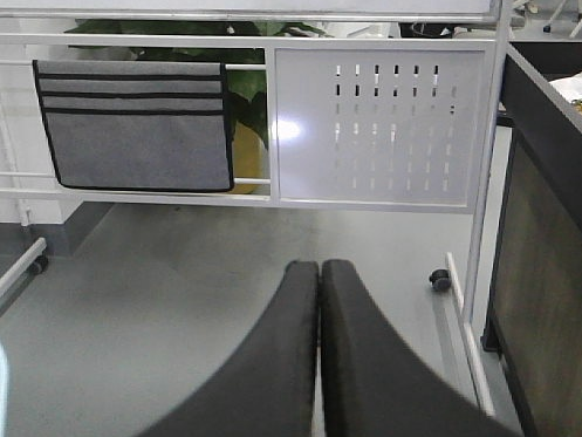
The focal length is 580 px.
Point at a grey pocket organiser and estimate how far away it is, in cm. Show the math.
Pixel: (129, 124)
Endpoints: (45, 125), (230, 127)
Size in pixels = √((230 − 45)² + (127 − 125)²) = 185 px
Actual size ≈ 39.9 cm
Depth = focal length × actual size / size in pixels = 580 × 39.9 / 185 = 125.1 cm
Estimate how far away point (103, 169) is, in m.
1.283
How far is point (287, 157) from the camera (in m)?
1.247
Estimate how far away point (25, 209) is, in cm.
175.9
